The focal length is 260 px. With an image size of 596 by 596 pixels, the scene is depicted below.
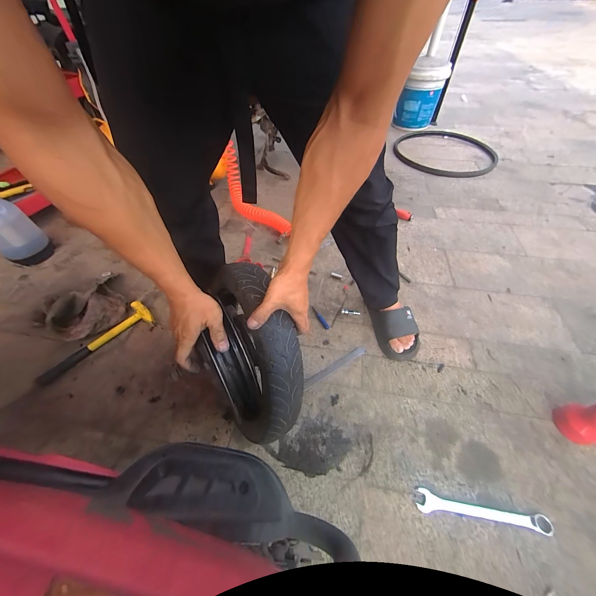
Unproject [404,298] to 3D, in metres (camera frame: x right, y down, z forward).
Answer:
(0.345, 0.002, 0.843)

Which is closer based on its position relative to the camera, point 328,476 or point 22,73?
point 22,73

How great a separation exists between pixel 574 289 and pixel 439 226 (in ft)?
1.531

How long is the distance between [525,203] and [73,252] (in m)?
1.854

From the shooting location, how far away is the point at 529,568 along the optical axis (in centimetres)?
46.3

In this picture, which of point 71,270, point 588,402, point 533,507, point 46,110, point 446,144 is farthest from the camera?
point 446,144

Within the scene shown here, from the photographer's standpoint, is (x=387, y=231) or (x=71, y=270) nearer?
(x=387, y=231)

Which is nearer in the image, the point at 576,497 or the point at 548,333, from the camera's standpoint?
the point at 576,497

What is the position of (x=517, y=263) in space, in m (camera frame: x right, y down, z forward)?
(0.783, -0.124, 0.924)

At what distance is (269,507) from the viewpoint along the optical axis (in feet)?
0.896

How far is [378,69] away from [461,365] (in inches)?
27.91

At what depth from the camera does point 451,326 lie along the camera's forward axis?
30.56 inches

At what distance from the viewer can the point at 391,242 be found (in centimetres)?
60.5

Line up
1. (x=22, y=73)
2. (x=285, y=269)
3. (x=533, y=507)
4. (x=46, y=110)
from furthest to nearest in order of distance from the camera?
(x=533, y=507)
(x=285, y=269)
(x=46, y=110)
(x=22, y=73)

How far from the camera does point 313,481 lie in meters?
0.548

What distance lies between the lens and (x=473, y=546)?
481 millimetres

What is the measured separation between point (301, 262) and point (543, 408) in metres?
0.724

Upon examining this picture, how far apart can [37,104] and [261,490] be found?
15.86 inches

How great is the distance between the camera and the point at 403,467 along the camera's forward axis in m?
0.561

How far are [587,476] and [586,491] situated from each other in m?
0.034

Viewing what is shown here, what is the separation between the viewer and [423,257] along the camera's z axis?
95.8cm

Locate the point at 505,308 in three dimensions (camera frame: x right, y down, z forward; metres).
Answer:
(0.645, 0.032, 0.805)

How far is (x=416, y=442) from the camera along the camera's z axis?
1.935ft
